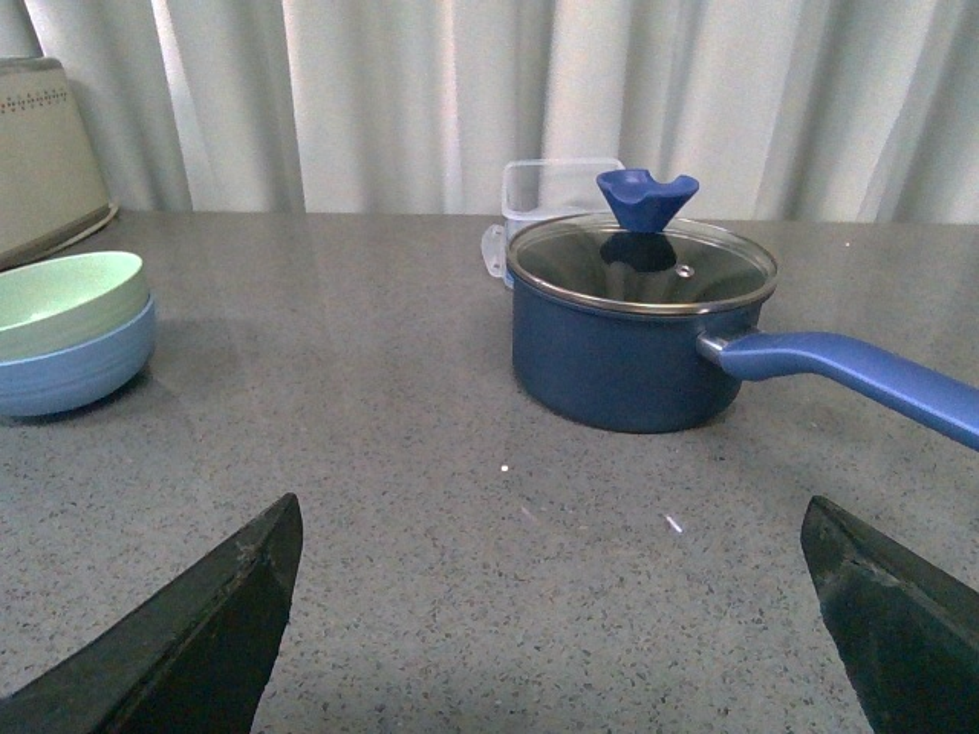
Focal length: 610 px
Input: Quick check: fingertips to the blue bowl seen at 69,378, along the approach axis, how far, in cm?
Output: 23.9 cm
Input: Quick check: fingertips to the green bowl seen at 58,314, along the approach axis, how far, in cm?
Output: 23.8 cm
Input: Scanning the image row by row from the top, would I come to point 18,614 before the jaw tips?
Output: No
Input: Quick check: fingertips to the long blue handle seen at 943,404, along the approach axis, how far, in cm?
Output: 12.4 cm
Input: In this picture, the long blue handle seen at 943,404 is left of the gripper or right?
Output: Right
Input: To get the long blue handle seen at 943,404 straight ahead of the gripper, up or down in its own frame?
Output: Down
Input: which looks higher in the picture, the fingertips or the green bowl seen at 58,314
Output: The green bowl seen at 58,314
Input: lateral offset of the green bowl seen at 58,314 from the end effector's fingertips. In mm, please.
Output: 255 mm to the left
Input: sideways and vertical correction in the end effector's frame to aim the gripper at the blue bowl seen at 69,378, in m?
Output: 0.264 m to the left; 0.116 m down
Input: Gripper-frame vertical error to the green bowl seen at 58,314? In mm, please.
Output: 73 mm down
